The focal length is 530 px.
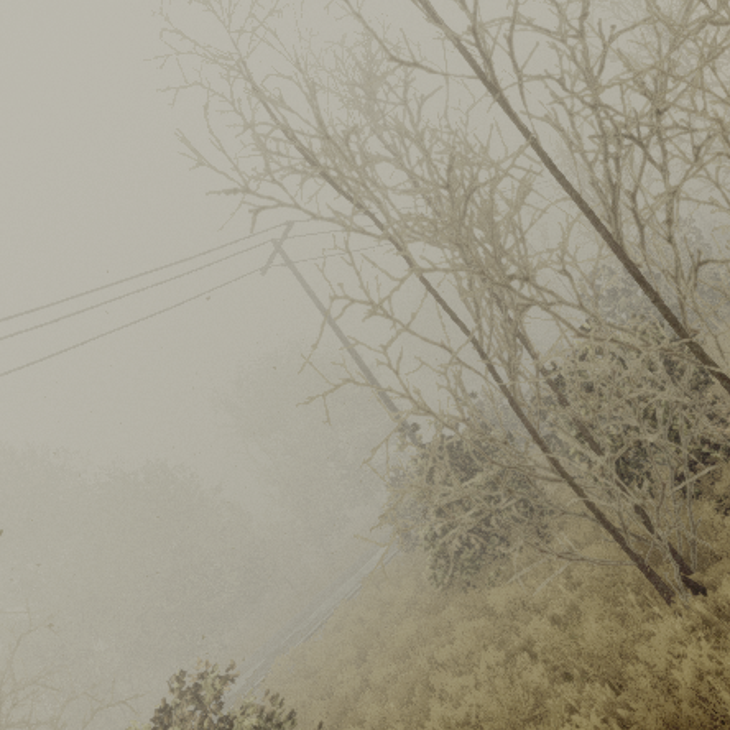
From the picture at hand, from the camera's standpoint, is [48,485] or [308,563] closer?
[48,485]

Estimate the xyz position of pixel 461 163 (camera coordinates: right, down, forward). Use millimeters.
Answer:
(1333, -2763, 6979)

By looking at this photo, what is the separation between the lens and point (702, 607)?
5714 millimetres

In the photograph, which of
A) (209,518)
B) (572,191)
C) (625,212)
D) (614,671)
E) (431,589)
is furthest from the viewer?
(209,518)

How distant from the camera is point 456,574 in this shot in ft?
43.4

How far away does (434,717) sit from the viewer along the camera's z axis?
741cm

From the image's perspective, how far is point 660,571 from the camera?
6937 mm

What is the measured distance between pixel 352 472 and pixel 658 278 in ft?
89.2

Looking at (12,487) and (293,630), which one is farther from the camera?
(12,487)

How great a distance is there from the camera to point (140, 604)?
32.9 metres

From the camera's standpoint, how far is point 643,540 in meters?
6.88

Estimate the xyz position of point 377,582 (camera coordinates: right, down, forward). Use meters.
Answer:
(0.53, 7.91, 19.73)

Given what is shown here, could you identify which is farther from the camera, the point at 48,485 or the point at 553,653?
the point at 48,485

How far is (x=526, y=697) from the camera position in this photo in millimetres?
6509

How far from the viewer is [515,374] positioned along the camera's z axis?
23.4 ft

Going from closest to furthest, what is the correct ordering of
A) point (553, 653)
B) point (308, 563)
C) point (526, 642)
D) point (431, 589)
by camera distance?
point (553, 653)
point (526, 642)
point (431, 589)
point (308, 563)

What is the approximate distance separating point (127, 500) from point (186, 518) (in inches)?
154

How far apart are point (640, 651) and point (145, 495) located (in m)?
33.5

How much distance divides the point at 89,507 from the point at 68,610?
20.5ft

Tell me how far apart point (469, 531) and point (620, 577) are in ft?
13.6

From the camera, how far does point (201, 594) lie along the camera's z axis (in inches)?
1221
